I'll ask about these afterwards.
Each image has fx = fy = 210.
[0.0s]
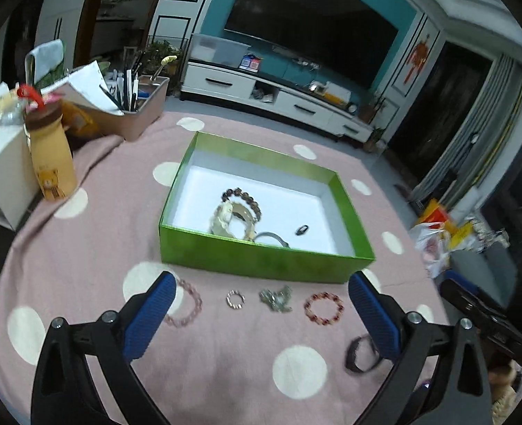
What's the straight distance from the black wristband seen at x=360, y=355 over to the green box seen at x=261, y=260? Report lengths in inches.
8.1 inches.
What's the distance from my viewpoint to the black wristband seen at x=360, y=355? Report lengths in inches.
9.0 inches.
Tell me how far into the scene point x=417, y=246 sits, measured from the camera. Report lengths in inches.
34.7 inches.
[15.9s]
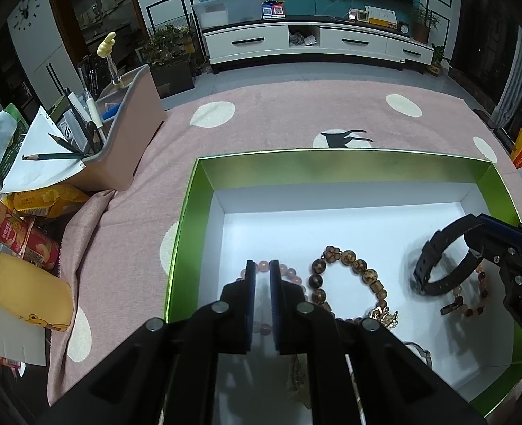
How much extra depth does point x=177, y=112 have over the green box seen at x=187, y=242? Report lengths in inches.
7.7 inches.
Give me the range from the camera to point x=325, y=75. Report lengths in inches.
48.4 inches.
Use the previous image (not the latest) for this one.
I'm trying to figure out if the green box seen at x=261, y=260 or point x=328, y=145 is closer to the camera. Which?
The green box seen at x=261, y=260.
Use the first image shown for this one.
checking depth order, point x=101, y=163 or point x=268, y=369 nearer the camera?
Point x=268, y=369.
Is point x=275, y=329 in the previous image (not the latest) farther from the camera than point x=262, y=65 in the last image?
No.
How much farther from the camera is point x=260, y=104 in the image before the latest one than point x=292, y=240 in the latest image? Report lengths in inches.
62.7 inches.
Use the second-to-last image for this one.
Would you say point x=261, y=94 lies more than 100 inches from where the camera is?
No.
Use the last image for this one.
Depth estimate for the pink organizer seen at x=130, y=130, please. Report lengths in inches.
8.9 inches.
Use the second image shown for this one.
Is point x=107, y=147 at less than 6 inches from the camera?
No.
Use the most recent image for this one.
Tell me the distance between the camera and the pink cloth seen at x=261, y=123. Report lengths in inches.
10.4 inches.
